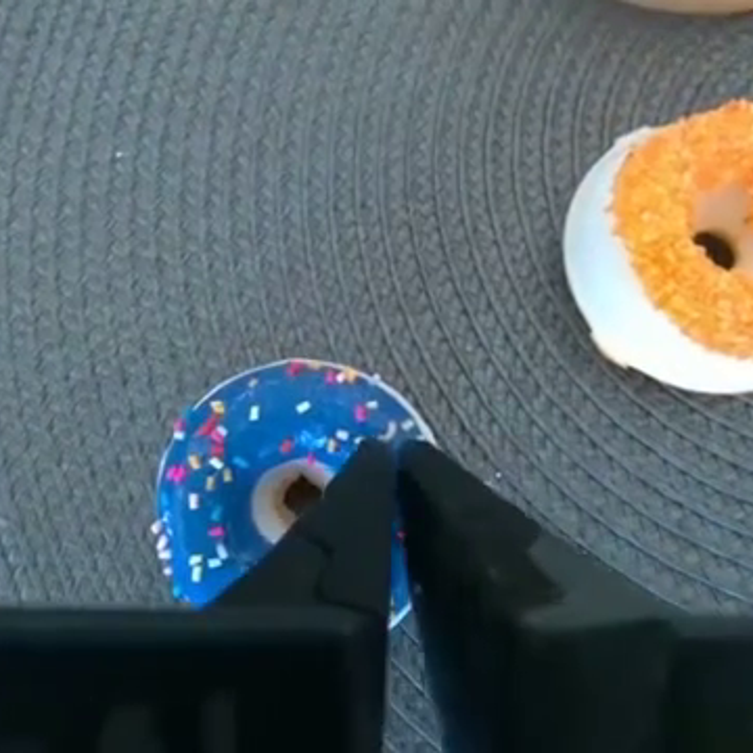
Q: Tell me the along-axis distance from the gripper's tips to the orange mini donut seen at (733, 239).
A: 12 millimetres
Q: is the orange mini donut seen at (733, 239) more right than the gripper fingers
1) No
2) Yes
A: 2) Yes
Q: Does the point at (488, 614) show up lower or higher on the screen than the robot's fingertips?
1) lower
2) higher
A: 1) lower
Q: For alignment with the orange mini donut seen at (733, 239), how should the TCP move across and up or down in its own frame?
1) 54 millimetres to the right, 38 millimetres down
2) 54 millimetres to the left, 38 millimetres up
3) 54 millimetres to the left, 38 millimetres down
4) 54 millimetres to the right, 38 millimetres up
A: 4) 54 millimetres to the right, 38 millimetres up
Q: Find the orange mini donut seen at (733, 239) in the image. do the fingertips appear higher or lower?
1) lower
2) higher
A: 1) lower
